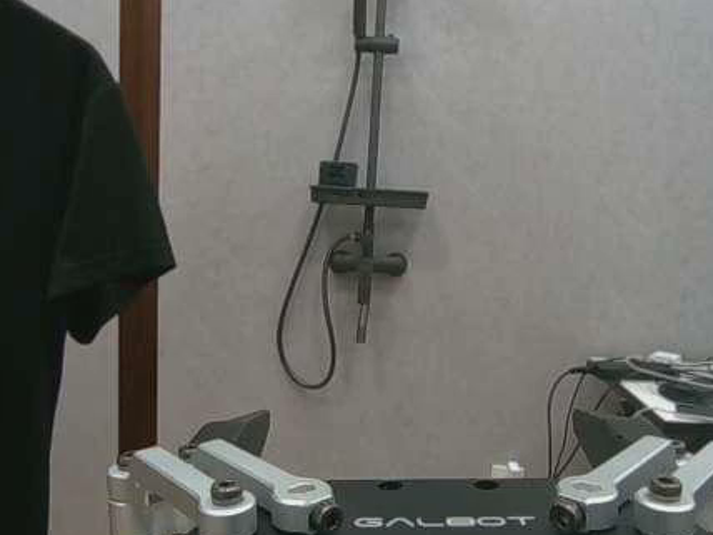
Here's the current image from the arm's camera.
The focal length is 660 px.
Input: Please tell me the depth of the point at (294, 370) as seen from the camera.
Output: 1.73 meters
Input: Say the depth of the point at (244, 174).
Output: 1.70 meters
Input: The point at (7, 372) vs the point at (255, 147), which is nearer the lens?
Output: the point at (7, 372)
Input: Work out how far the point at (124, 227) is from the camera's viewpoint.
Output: 0.56 meters
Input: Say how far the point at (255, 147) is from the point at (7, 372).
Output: 1.19 meters
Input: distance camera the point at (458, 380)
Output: 1.70 meters
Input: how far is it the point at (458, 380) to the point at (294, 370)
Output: 0.43 meters
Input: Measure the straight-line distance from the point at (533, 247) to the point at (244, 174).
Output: 0.76 meters
